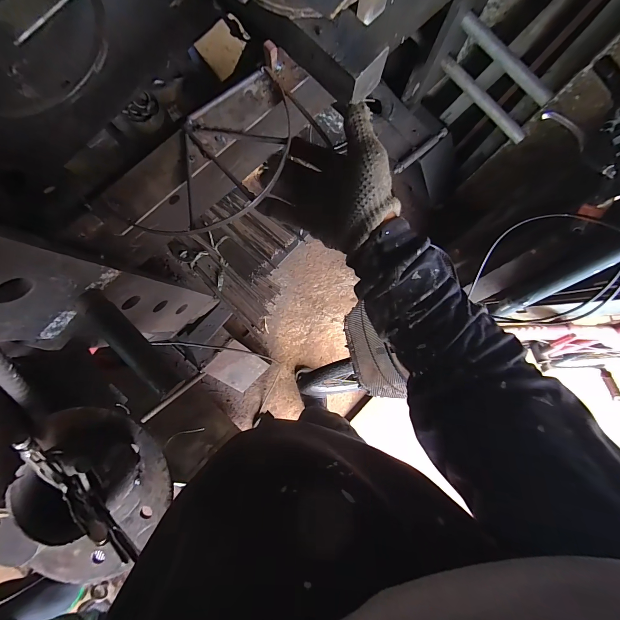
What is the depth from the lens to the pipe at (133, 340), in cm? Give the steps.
Edge pixels: (82, 294), (173, 390)
True span across the view ≈ 16.1 cm
Span in the image = √((173 − 82)² + (390 − 294)²) = 132 px
Focal length ≈ 310 px
Distance = focal length × true span / span in the image = 310 × 16.1 / 132 = 37.8 cm
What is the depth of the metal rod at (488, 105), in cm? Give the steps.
Edge pixels: (443, 60), (522, 140)
True span across the view ≈ 25.4 cm
Span in the image = √((522 − 443)² + (140 − 60)²) = 112 px
Distance = focal length × true span / span in the image = 310 × 25.4 / 112 = 70.3 cm
